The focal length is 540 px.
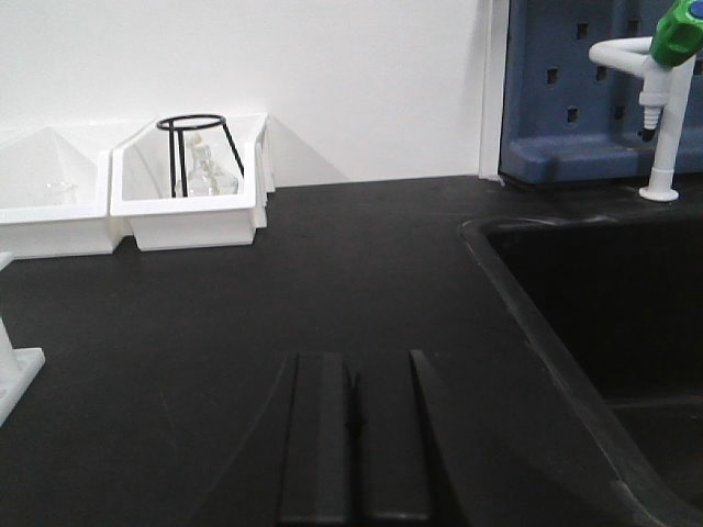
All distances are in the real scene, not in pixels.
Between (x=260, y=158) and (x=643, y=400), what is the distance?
574 millimetres

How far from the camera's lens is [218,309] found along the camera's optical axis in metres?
0.502

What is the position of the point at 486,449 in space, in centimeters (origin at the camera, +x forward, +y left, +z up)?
(8.1, -2.0, -3.0)

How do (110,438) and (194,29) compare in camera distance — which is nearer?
(110,438)

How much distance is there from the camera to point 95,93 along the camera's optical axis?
0.757 m

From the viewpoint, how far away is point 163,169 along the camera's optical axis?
725 mm

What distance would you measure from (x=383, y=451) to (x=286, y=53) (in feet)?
2.425

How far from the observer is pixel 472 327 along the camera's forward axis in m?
0.452

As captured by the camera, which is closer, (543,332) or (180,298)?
(543,332)

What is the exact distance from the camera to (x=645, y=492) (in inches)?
11.66

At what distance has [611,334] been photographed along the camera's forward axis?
2.312 feet

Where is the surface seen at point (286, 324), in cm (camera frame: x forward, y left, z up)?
(47.1, 5.8, -6.7)

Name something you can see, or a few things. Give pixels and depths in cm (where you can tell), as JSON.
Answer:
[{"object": "tap", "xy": [659, 109]}, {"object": "sink", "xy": [593, 320], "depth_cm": 69.5}, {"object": "rack", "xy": [14, 372], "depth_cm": 39.9}]

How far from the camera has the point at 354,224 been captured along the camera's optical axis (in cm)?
67.3

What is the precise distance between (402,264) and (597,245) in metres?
0.255

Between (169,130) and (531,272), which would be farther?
(531,272)

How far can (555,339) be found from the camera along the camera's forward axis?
0.428 metres

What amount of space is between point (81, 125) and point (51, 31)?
12.5cm
